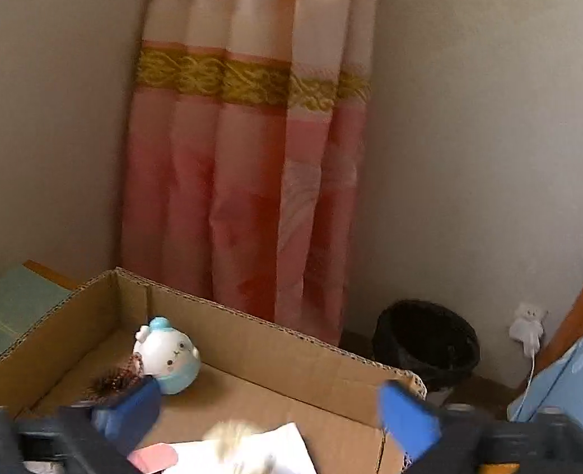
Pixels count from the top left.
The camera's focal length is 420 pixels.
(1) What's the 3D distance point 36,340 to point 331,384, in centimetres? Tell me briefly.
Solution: About 21.2 cm, straight-line.
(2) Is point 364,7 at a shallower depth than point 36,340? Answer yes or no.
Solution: No.
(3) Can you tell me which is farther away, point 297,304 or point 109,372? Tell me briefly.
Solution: Point 297,304 lies farther out.
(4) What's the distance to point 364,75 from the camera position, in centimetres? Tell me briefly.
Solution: Its depth is about 63.7 cm.
